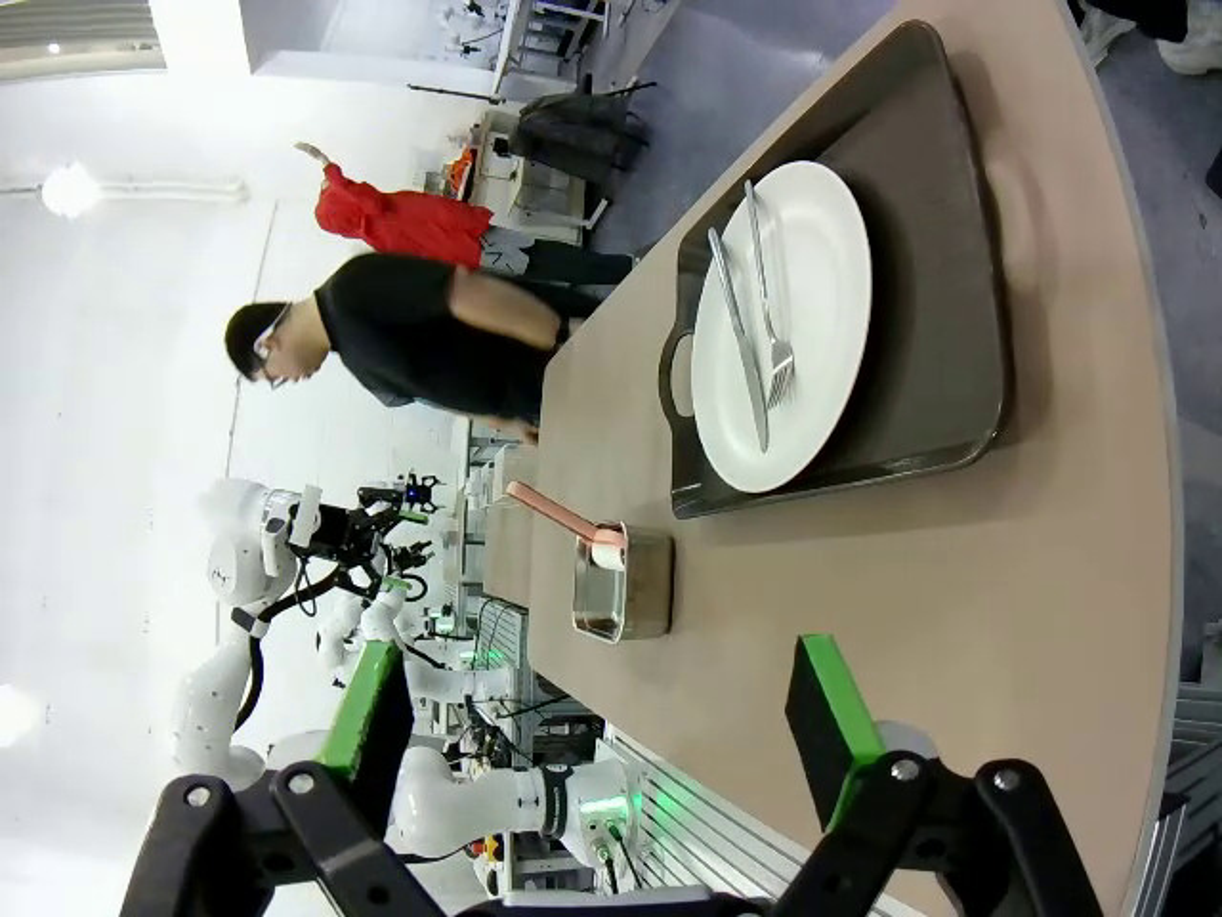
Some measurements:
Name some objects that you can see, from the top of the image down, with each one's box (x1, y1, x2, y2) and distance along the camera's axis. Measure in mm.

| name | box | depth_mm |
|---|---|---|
| brown serving tray | [659, 21, 1012, 518] | 368 |
| white plate | [691, 162, 871, 493] | 478 |
| silver fork | [745, 180, 794, 409] | 515 |
| silver knife | [708, 227, 769, 453] | 543 |
| square metal container | [573, 523, 674, 644] | 832 |

